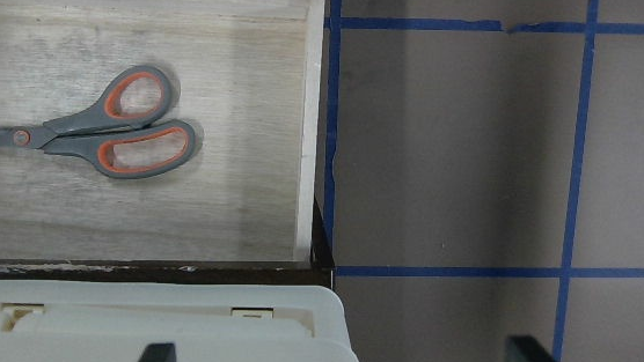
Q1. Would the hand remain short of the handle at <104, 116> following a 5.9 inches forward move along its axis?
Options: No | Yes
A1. Yes

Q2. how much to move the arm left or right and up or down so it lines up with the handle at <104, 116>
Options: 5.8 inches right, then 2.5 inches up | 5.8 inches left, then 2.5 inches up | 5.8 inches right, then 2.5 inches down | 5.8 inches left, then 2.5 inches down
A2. 5.8 inches left, then 2.5 inches up

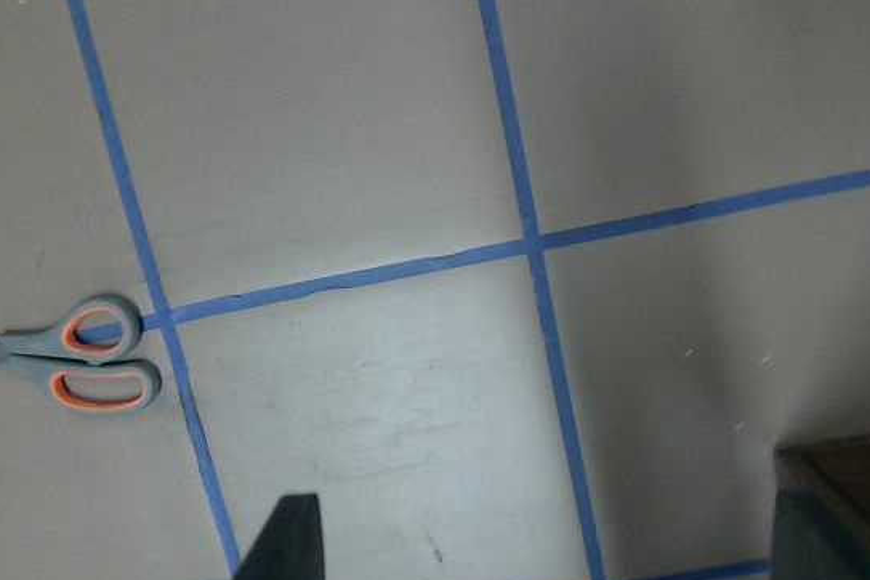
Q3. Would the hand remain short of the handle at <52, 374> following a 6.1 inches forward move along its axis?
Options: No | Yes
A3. Yes

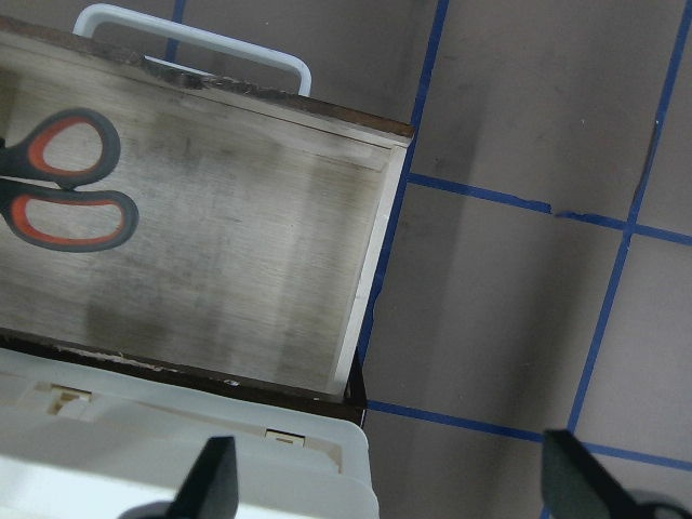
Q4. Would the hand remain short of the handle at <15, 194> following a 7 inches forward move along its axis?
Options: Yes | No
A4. Yes

